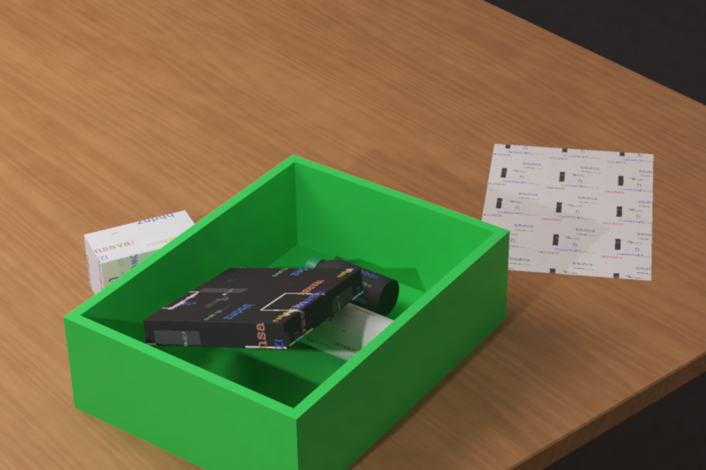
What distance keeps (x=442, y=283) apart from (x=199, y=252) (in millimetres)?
290

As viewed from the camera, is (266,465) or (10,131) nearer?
(266,465)

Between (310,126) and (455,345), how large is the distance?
568 millimetres

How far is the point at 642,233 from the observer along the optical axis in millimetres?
2163

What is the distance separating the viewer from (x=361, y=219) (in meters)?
2.062

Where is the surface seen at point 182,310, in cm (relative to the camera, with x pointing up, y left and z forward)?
(-7.9, 17.8, 183.5)

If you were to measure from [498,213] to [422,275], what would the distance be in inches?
7.99

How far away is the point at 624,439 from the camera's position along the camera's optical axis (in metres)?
3.019

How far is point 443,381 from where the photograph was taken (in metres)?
1.919

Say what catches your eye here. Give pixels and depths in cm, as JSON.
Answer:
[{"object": "box", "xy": [254, 308], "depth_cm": 181.4}]

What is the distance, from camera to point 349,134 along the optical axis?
237.8cm

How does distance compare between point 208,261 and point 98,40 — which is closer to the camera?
point 208,261

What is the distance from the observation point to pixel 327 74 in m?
2.523

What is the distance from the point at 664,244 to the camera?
2.142m

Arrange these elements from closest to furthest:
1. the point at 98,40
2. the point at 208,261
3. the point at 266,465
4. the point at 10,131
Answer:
the point at 266,465 < the point at 208,261 < the point at 10,131 < the point at 98,40

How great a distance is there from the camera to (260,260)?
6.847 feet

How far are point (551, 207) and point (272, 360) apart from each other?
46.6 cm

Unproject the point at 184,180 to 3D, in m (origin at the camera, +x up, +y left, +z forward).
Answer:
(0.071, 0.218, 2.281)
